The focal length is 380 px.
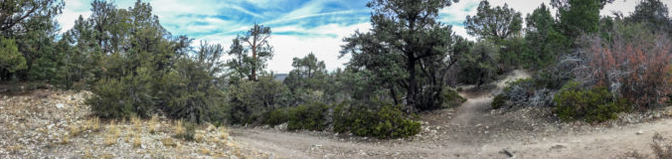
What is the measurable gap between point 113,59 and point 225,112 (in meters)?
6.30

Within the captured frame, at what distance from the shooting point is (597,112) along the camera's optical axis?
11.5 metres

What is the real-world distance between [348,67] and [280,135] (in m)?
3.76

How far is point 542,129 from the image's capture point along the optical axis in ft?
37.4

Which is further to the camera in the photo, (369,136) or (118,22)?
(118,22)

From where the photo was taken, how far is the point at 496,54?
1721 centimetres

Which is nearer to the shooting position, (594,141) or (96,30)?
(594,141)

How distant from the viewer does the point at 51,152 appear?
710 cm

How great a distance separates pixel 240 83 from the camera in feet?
72.1

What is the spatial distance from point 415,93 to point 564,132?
590cm

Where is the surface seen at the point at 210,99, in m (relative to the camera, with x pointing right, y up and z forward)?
(-4.97, -0.80, 14.26)

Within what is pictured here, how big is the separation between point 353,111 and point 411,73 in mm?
3058

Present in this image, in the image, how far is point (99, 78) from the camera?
51.4 ft

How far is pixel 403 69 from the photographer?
14.9m

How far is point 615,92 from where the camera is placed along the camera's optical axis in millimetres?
12251

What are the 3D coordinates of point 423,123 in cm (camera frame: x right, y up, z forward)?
(293, -154, 1349)

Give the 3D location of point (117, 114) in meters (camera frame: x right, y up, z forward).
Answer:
(-6.75, -1.09, 10.89)

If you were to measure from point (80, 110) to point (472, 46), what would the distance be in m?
15.0

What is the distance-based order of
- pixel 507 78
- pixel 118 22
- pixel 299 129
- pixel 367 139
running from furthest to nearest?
pixel 507 78, pixel 118 22, pixel 299 129, pixel 367 139

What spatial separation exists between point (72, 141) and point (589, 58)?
1657 centimetres

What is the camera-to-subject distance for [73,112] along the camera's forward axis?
35.9ft

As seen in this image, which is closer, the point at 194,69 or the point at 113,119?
the point at 113,119

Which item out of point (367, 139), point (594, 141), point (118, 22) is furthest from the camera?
point (118, 22)
